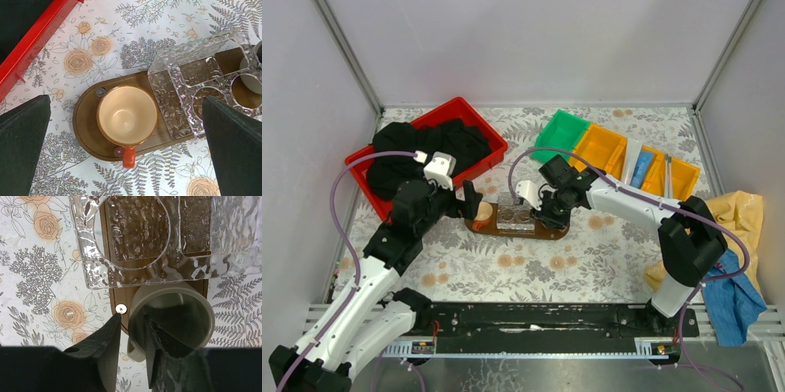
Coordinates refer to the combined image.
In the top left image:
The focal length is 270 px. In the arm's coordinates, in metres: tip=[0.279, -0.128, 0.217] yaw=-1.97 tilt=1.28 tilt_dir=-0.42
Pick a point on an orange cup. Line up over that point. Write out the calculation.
Orange cup: pixel (126, 114)
Going straight down, the gripper lands at: (115, 135)
Offset right in the image: about 0.010 m
Offset up in the image: about 0.022 m
Image right, in the arm's axes = (cos(yaw), sin(yaw)) = (cos(-1.97), sin(-1.97)) = (-0.389, -0.921)
Image up, in the arm's axes = (-sin(yaw), cos(yaw)) = (0.921, -0.389)
Move = offset right * image right + offset up * image up = 0.010 * (-0.389, -0.921) + 0.022 * (0.921, -0.389) = (0.016, -0.018) m
Goal = tip + move = (0.279, -0.128) + (0.016, -0.018) = (0.295, -0.146) m
Length of the move = sqrt(0.016^2 + (-0.018)^2) = 0.024 m
Already lined up (within 0.02 m)? 0.024 >= 0.02, so no
